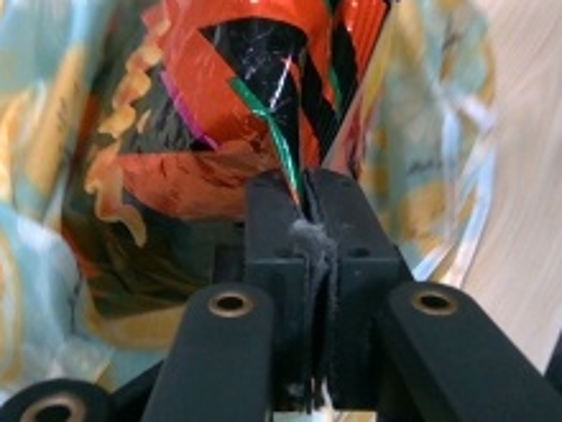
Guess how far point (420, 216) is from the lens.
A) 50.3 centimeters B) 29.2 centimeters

B)

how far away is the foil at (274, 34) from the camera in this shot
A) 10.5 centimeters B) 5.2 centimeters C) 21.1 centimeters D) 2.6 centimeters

A)

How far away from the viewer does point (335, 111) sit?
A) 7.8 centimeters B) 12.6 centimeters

B)

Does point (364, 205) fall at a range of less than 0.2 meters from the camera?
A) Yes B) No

A)

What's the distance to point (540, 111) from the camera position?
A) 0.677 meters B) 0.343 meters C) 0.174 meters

B)

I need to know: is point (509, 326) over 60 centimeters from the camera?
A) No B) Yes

A)

